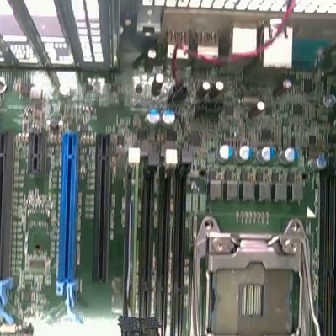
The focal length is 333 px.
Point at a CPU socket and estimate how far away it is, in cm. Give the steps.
Position in the image: (257, 297)
Edge pixels: (192, 295), (312, 300)
Size in pixels = √((312 − 192)² + (300 − 295)²) = 120 px
Actual size ≈ 7.7 cm
Distance from the camera = focal length × actual size / size in pixels = 333 × 7.7 / 120 = 21.4 cm
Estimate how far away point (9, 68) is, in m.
0.21
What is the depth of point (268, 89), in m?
0.21
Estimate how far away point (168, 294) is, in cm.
20.8
